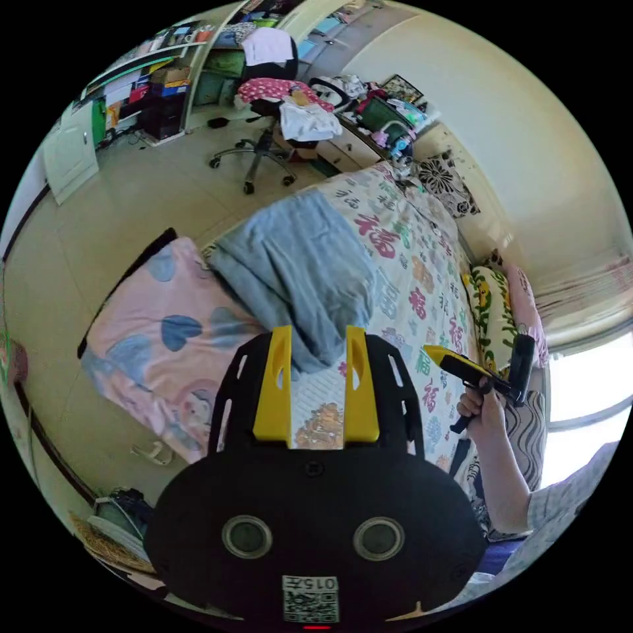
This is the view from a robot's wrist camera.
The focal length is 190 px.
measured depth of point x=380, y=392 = 7.6 centimetres.
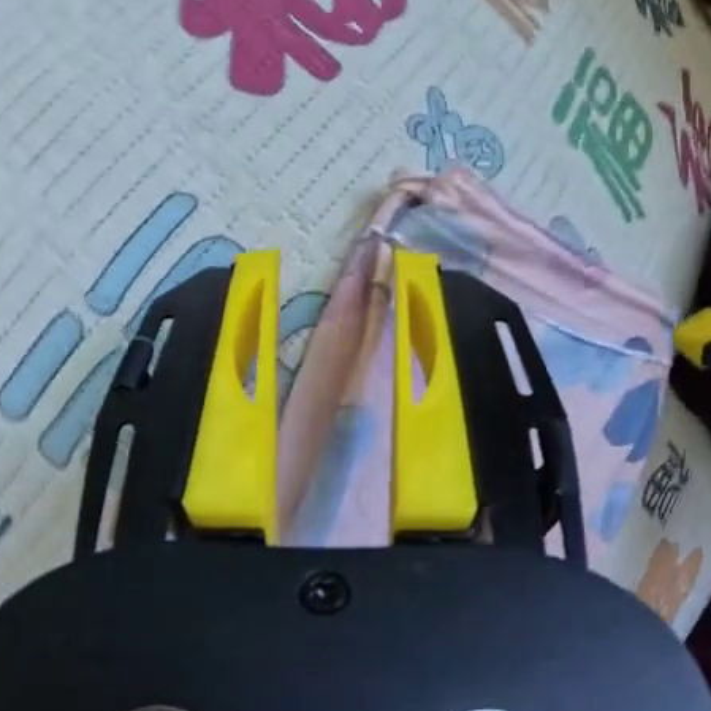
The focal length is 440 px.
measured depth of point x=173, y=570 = 5.5 centimetres.
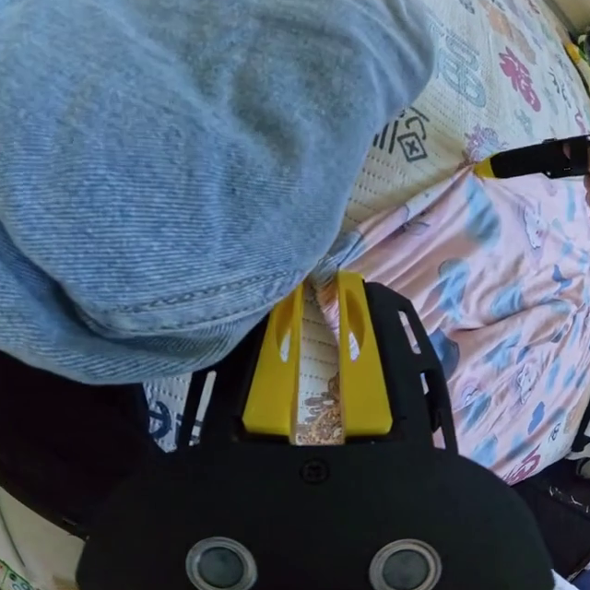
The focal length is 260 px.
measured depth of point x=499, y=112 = 18.3 centimetres.
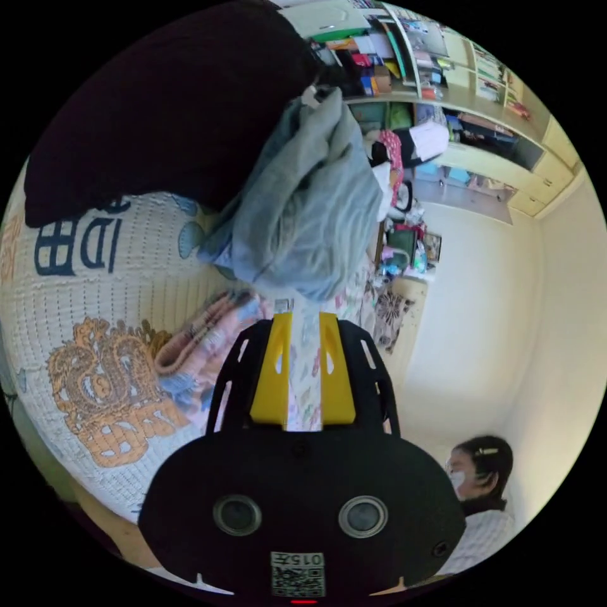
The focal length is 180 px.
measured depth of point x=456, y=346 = 140.2 centimetres.
